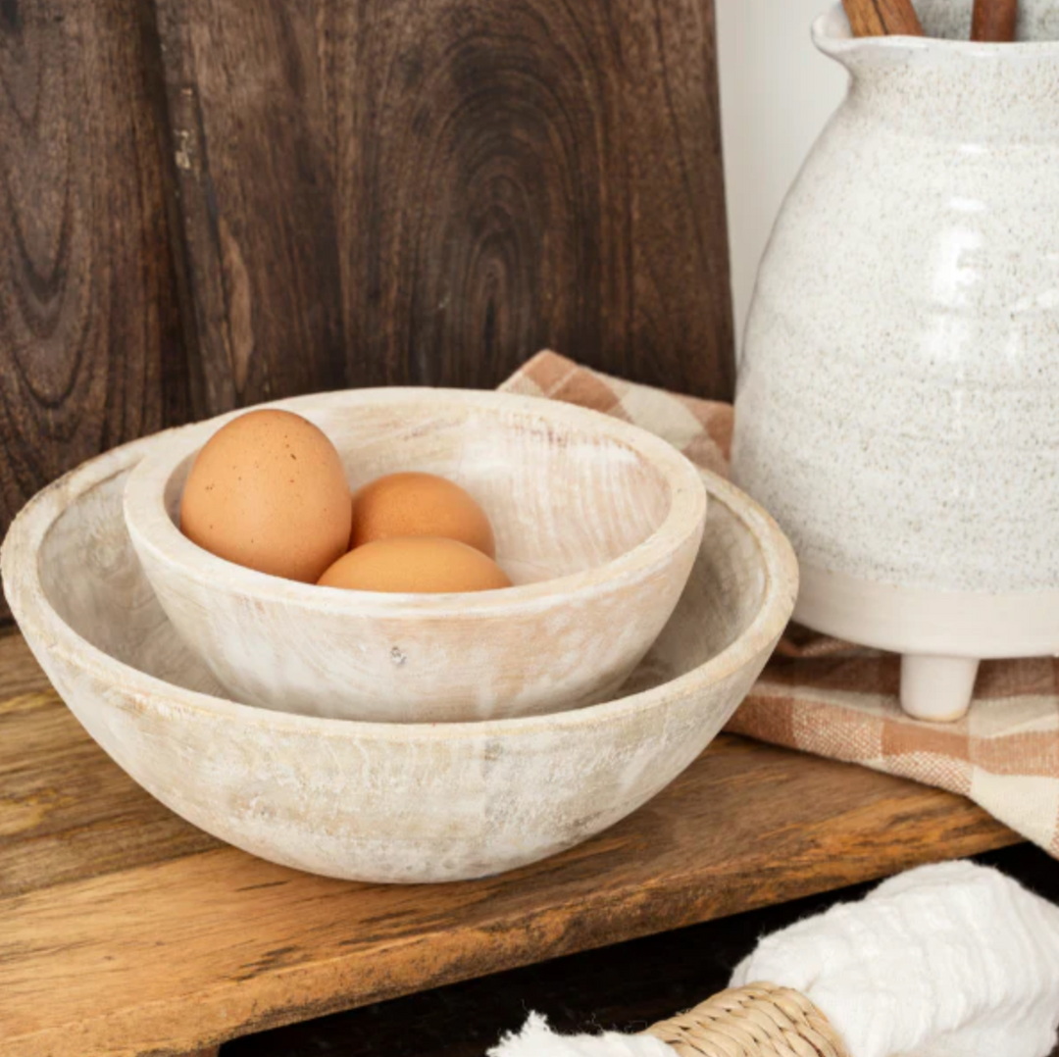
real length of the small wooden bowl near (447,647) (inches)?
~6.0 inches
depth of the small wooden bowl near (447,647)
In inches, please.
~23.0 inches
